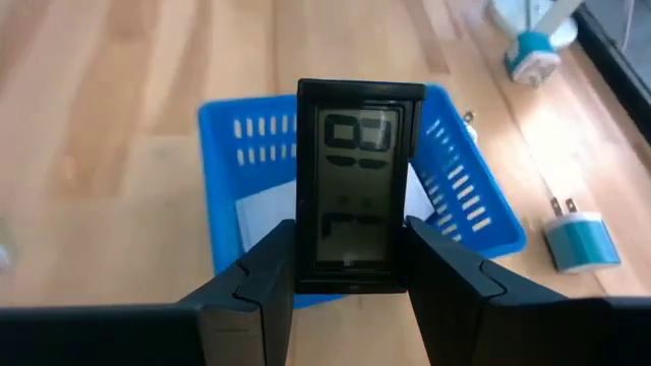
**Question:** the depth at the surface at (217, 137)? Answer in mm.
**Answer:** Approximately 188 millimetres.

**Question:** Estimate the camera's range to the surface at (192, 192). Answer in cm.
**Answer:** Approximately 21 centimetres.

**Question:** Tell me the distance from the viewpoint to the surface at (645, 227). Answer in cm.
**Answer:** Approximately 26 centimetres.

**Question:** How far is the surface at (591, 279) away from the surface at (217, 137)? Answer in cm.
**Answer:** Approximately 27 centimetres.

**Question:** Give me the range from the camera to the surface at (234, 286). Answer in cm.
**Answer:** Approximately 6 centimetres.

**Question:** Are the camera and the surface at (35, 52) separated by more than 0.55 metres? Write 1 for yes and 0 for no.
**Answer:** 0

